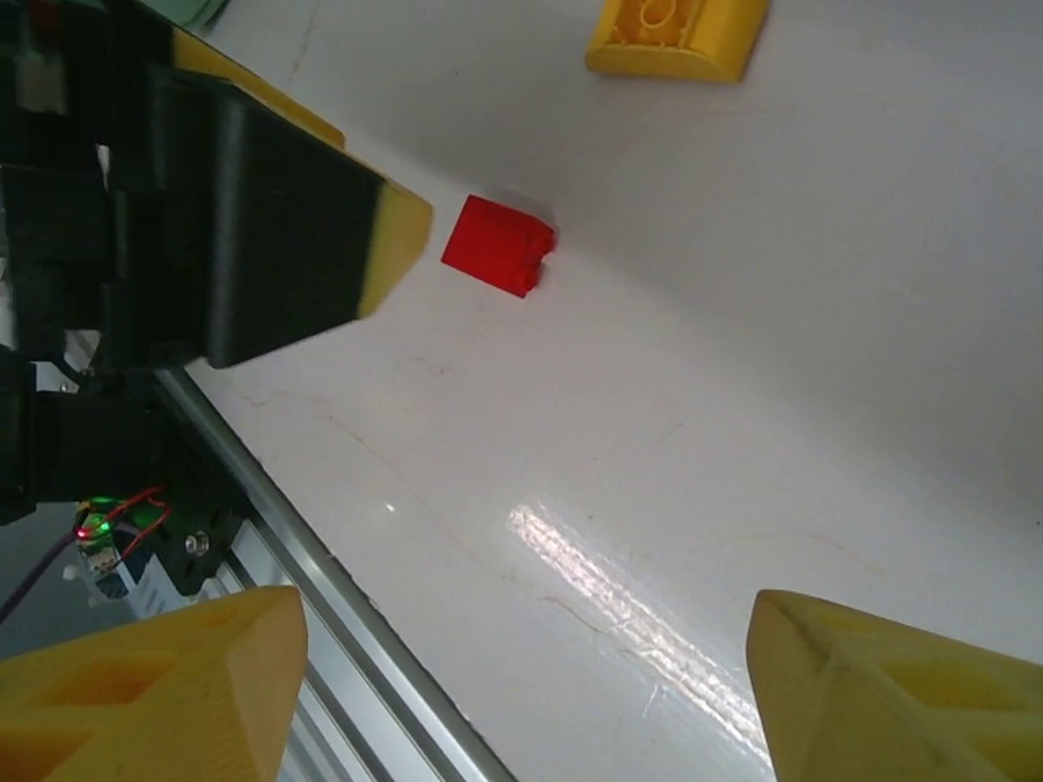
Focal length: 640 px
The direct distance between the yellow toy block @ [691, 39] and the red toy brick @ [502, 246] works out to 4 inches.
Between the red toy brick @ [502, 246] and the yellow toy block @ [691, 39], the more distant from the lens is the red toy brick.
